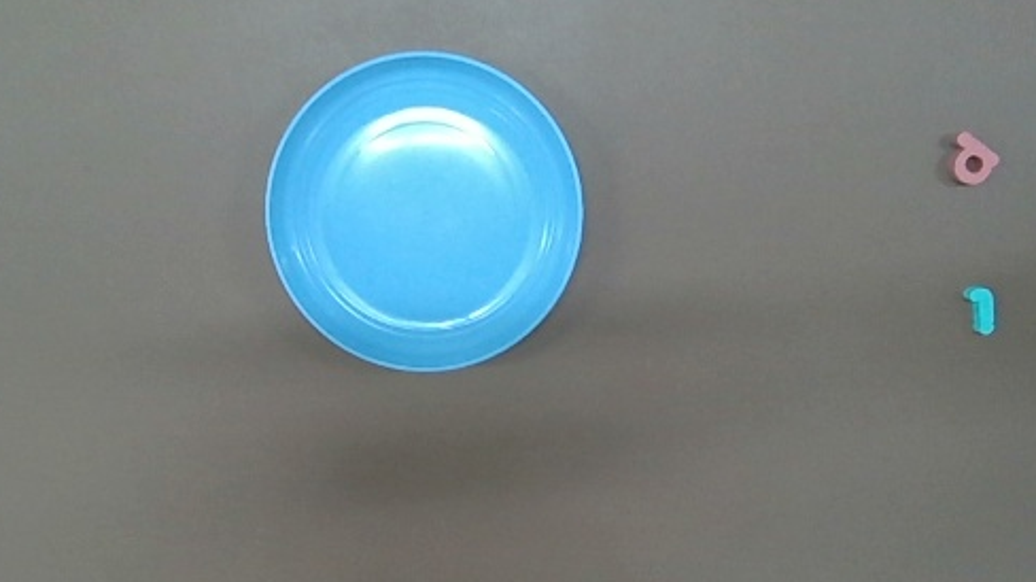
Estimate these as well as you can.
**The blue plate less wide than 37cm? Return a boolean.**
True

